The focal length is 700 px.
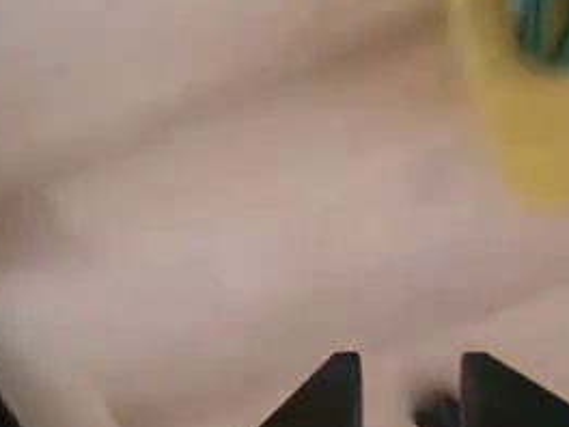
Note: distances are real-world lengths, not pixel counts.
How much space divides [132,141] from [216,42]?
5.4cm

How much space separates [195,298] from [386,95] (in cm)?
12.5

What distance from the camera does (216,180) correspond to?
305 mm

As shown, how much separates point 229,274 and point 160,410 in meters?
0.081

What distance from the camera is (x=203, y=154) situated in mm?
302

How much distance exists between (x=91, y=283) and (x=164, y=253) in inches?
1.44

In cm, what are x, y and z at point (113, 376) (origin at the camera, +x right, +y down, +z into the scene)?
(-8.1, 7.8, 33.7)

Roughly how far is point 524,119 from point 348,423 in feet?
0.794

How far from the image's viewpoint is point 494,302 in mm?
320

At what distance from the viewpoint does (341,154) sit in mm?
299

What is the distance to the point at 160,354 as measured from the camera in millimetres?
333

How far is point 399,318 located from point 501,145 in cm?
9.2

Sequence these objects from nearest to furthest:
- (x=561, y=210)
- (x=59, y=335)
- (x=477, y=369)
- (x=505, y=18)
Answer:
(x=477, y=369)
(x=505, y=18)
(x=561, y=210)
(x=59, y=335)

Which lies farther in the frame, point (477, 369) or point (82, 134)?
point (82, 134)

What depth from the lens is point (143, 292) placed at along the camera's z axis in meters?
0.323

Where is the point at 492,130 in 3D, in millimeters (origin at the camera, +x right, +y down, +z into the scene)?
(89, -35, 294)

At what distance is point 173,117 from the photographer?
0.297 m

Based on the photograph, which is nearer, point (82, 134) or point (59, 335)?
point (82, 134)

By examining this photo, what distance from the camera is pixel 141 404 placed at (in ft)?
1.121

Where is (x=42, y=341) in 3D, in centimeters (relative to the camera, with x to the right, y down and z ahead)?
(-11.2, 6.0, 33.2)

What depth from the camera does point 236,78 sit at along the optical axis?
0.291 metres

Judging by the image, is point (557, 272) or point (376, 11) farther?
point (557, 272)

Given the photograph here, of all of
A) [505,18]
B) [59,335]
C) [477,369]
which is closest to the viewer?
[477,369]
